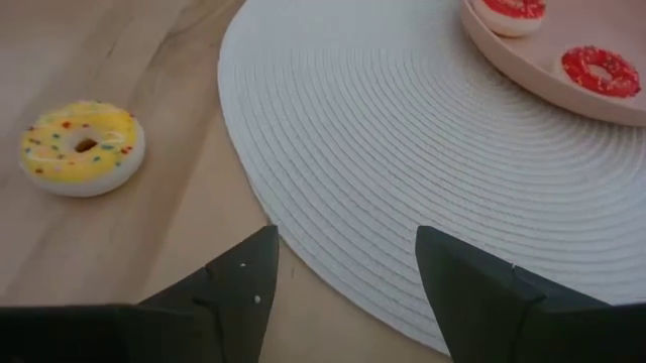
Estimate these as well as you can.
If the image centre were the origin and the x-axis pointed right, would the salmon-pink plate near (600, 23)'s x value be positive or negative? Positive.
For the slowest grab of the donut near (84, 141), should the gripper parked at the right or left edge of the picture be used? Right.
From the camera's perspective, should a hand pushing the donut sideways toward the gripper start on its left or right side? Left.
